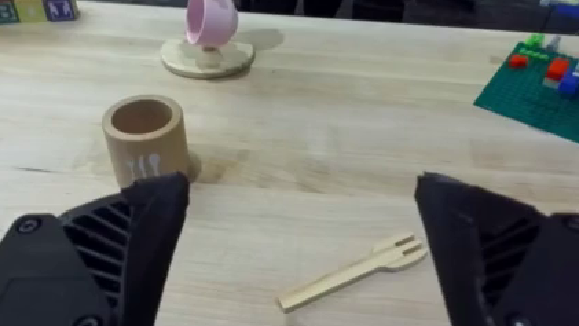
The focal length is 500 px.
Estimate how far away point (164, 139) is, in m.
0.362
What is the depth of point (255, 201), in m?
0.390
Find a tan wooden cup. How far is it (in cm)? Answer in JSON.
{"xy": [143, 121], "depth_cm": 39.6}
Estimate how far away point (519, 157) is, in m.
0.443
